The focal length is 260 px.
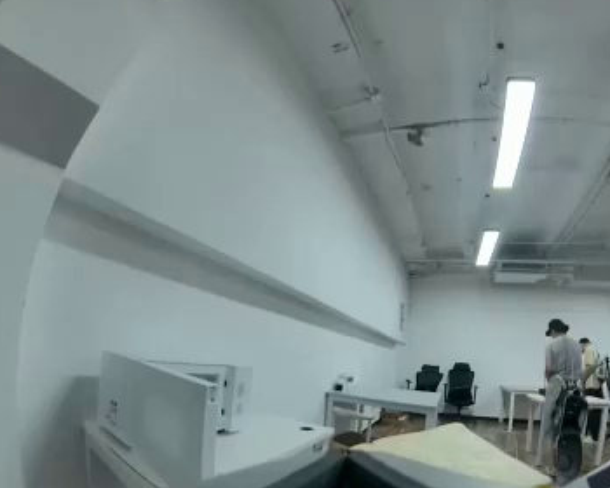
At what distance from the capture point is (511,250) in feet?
13.071

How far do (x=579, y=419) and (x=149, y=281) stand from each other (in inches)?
151.10

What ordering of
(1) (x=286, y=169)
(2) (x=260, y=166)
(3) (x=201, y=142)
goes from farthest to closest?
(1) (x=286, y=169), (2) (x=260, y=166), (3) (x=201, y=142)

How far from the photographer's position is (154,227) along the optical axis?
996 mm

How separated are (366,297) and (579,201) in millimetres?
3247

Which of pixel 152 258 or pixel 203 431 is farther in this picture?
pixel 152 258

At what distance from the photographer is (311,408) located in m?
1.841

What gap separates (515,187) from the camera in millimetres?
2787

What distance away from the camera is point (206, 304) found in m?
1.242

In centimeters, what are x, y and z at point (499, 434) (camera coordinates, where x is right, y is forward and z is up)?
(298.7, 261.7, -279.0)

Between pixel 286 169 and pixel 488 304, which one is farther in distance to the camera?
pixel 488 304

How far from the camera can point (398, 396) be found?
200.1 centimetres

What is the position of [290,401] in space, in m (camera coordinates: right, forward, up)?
(-0.137, 1.640, -1.098)

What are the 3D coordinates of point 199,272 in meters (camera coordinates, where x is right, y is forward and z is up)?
(-0.502, 1.243, -0.120)

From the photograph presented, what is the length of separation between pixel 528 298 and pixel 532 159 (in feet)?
10.562

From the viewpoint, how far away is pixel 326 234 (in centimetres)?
209.4

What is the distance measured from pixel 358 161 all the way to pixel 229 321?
7.364 ft

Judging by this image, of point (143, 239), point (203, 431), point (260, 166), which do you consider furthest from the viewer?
point (260, 166)

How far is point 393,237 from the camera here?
4.054m

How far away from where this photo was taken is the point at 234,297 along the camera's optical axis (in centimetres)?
140.7

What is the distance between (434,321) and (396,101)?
4134mm

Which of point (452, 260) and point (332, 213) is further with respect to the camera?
point (452, 260)

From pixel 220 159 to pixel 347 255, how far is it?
58.34 inches
